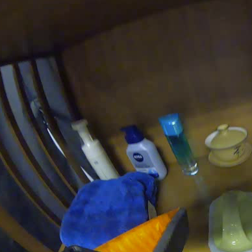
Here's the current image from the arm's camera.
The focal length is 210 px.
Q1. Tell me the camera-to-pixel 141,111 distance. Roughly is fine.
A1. ~0.48 metres

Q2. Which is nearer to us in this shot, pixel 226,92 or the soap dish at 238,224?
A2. the soap dish at 238,224

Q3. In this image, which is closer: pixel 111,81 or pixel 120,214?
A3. pixel 120,214

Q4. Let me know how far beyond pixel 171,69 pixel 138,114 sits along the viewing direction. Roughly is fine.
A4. ~0.06 metres

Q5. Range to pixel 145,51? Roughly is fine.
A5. ~0.42 metres

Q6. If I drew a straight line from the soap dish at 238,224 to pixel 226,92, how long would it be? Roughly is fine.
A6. ~0.31 metres

